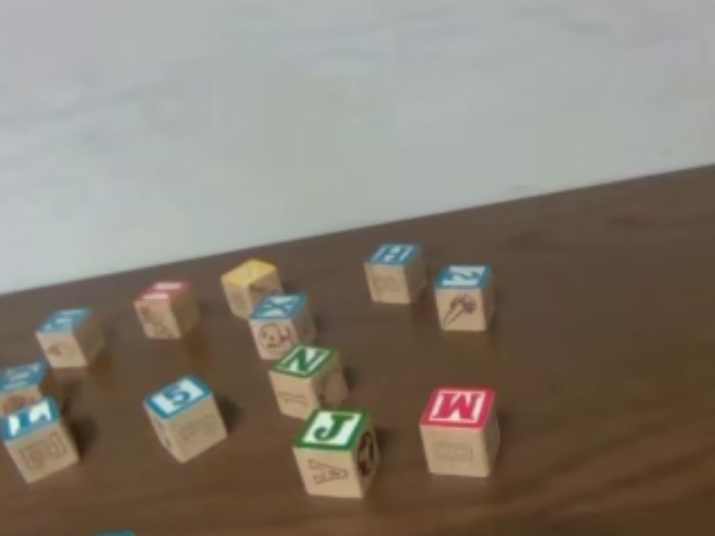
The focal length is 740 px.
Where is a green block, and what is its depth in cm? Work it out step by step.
Pixel: (331, 430)
Edge pixels: (304, 429), (363, 429)
Apparent size = 363 - 304 = 59 px
True size ≈ 2.8 cm
Depth = focal length × true size / apparent size = 740 × 2.8 / 59 = 35.1 cm
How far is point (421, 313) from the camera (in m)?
0.48
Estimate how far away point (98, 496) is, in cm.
38.3
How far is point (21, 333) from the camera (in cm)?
57.1
